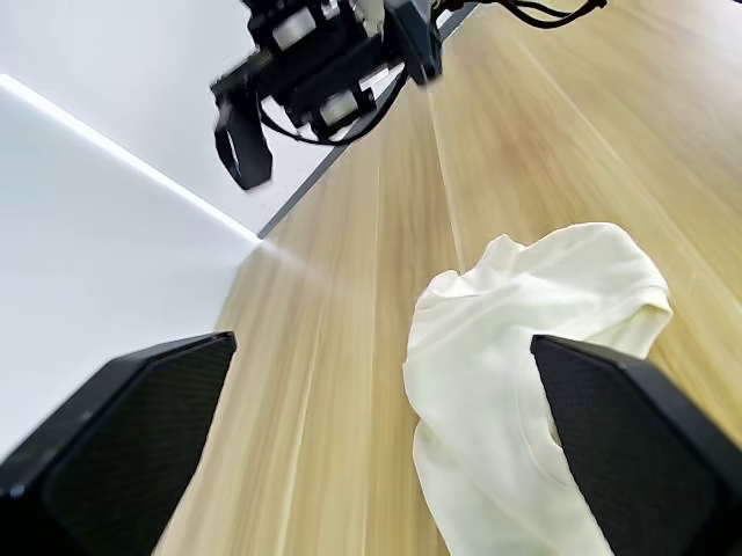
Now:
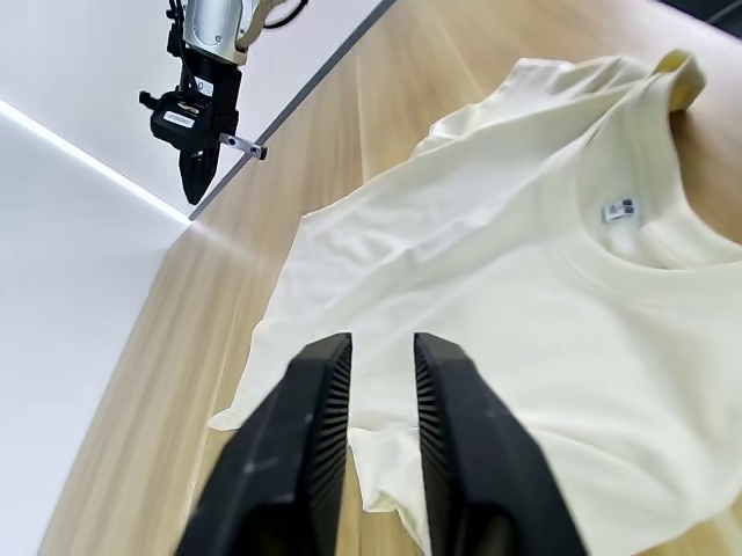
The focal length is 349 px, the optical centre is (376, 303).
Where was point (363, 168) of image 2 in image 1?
[445, 194]
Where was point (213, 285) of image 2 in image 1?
[290, 304]
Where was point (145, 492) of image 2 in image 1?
[236, 503]
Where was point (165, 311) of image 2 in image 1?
[241, 326]
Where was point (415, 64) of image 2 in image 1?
[496, 90]
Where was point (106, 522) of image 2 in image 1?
[195, 529]
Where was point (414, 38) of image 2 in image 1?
[492, 64]
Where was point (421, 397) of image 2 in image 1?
on the gripper
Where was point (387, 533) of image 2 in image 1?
out of view
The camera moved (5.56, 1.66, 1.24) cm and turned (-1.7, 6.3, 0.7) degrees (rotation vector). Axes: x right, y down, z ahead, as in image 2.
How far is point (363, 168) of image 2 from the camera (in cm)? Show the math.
Match in image 1: (445, 194)
Lens distortion: small
Without the rotation = (445, 194) rotated by (1.7, -6.3, -0.7) degrees = (405, 184)
Shift in x = 405 - 363 = 42 px
Pixels from centre = 405 - 376 = 29 px
Depth = (focal length * move right - pixels from centre * move ahead) / shift = (349 * 5.56 - 29 * 1.24) / 42 = (1940.44 - 35.96) / 42 = 1904.48 / 42 = 45.3 cm
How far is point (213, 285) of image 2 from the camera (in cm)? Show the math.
Match in image 1: (290, 304)
Lens distortion: small
Without the rotation = (290, 304) rotated by (1.7, -6.3, -0.7) degrees = (248, 295)
Shift in x = 248 - 213 = 35 px
Pixels from centre = 248 - 376 = -128 px
Depth = (focal length * move right - pixels from centre * move ahead) / shift = (349 * 5.56 - (-128) * 1.24) / 35 = (1940.44 - (-158.72)) / 35 = 2099.16 / 35 = 60.0 cm
